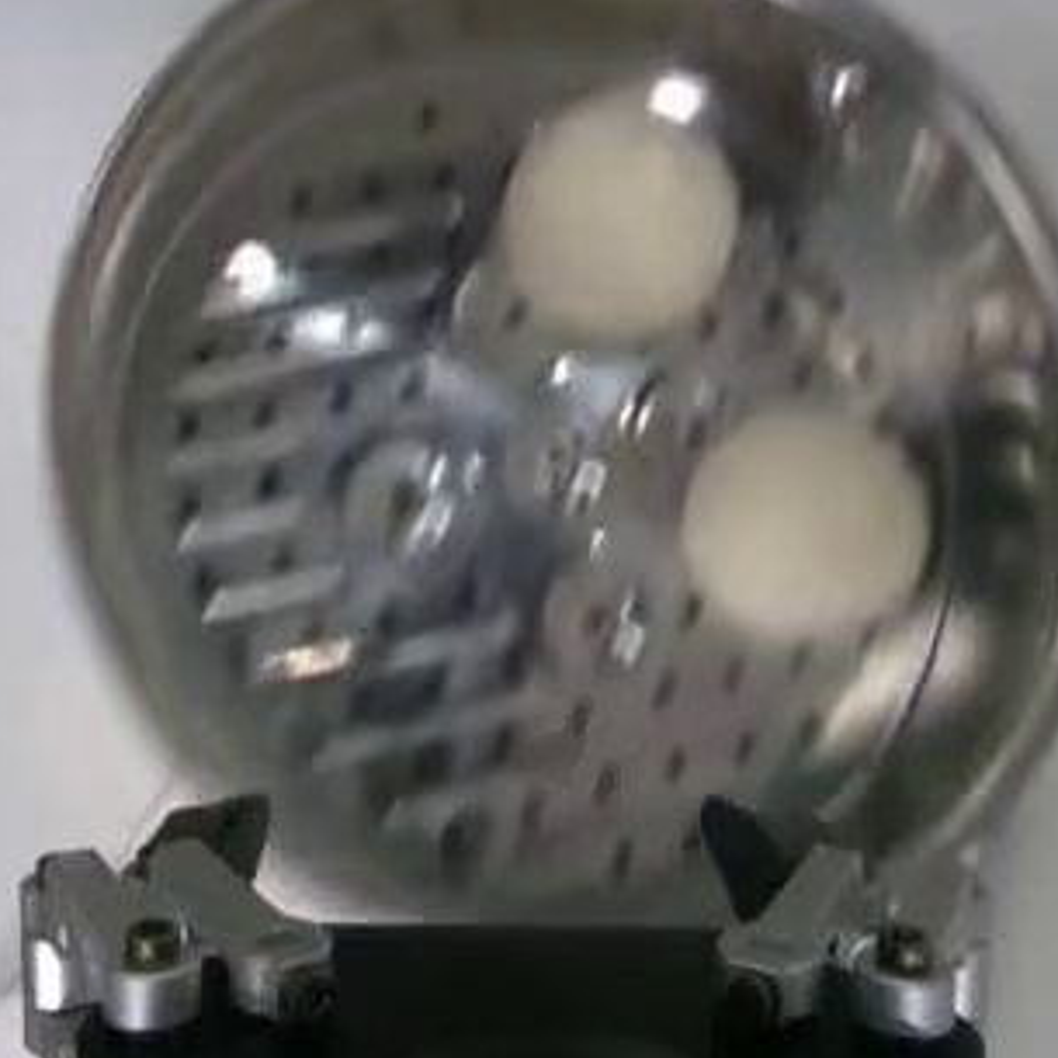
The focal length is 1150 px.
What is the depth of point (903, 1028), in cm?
14.9
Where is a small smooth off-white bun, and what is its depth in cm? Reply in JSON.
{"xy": [806, 532], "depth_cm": 33.3}
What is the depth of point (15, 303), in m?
0.504
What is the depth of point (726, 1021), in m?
0.149
